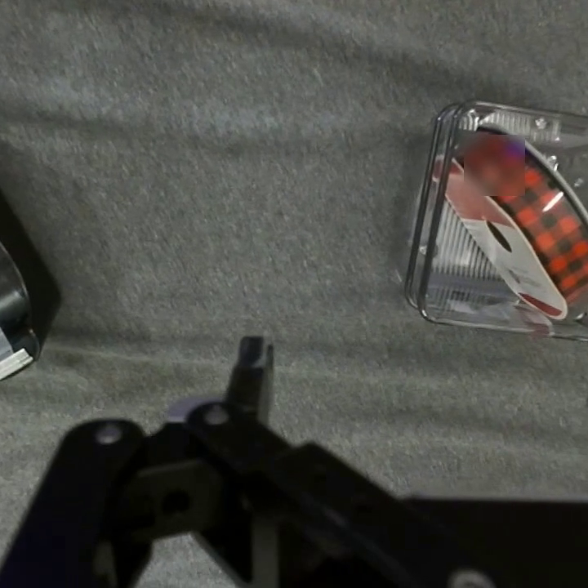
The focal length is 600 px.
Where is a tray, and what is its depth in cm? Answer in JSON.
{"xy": [457, 265], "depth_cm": 29.9}
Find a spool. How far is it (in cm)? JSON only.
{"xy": [551, 233], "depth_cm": 25.2}
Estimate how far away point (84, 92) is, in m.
0.33
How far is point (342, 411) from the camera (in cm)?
39.5
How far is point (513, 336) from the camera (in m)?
0.40
